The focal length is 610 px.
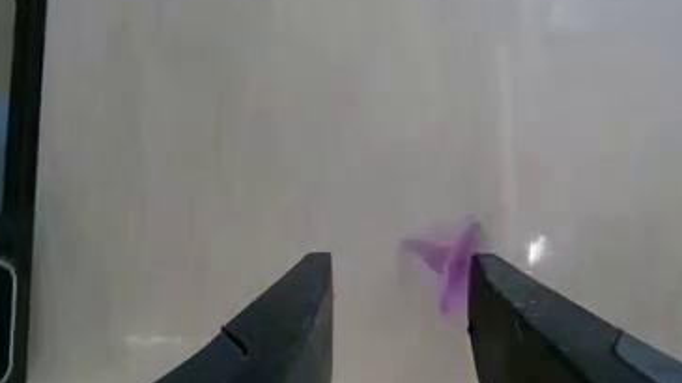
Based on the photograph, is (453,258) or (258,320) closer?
(258,320)

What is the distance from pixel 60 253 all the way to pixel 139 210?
37mm

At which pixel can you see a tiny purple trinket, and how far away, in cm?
[449, 264], 16.2 cm

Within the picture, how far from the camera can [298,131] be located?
18.6 cm

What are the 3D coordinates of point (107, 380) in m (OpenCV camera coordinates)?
(-0.076, 0.062, 0.202)

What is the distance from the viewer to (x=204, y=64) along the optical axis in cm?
20.4

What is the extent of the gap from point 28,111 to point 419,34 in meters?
0.16

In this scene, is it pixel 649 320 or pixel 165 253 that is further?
pixel 165 253

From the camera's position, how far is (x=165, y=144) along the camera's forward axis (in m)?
0.21

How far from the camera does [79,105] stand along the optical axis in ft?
0.74

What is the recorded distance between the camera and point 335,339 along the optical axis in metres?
0.17

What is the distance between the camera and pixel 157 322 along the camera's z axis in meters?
0.20

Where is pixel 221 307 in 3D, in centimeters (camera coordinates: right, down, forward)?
(-3.6, 3.5, 18.8)

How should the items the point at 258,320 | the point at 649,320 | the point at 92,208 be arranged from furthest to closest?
the point at 92,208
the point at 649,320
the point at 258,320

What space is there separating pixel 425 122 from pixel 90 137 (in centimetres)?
12.4

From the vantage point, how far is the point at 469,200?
0.531 feet

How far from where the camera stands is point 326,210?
0.18m

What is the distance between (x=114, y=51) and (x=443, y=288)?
14.6 cm
